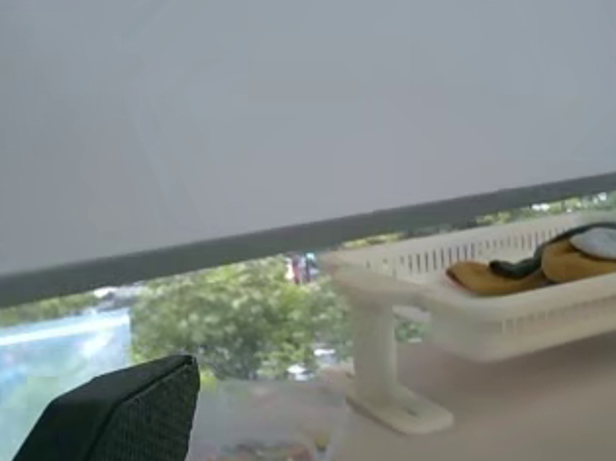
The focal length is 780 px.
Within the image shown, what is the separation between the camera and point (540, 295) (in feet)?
1.682

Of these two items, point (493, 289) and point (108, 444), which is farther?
point (493, 289)

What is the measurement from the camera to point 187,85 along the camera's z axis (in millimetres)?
794

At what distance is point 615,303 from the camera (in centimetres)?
55.2

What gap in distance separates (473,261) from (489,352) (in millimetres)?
242

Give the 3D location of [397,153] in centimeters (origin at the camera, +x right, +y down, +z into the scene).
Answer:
(10.4, -8.7, 90.3)

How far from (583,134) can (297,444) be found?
716 mm

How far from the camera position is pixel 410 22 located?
89.8 centimetres

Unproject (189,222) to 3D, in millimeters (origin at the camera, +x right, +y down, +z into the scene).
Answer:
(-119, -6, 805)

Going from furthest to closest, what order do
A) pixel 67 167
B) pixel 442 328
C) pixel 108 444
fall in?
1. pixel 67 167
2. pixel 442 328
3. pixel 108 444

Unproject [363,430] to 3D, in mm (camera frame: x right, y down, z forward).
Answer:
(40, 144, 543)

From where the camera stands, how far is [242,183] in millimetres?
824

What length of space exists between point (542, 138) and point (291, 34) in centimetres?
37.6

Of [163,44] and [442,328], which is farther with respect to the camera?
[163,44]

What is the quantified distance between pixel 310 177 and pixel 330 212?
4.6 cm

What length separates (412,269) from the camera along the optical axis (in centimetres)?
73.0

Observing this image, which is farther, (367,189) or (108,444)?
(367,189)

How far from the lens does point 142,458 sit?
84mm

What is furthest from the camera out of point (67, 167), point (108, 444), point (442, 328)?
point (67, 167)

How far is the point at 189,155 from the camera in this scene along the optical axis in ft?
2.625

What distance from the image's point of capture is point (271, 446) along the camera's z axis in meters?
0.505

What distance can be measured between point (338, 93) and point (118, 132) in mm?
240
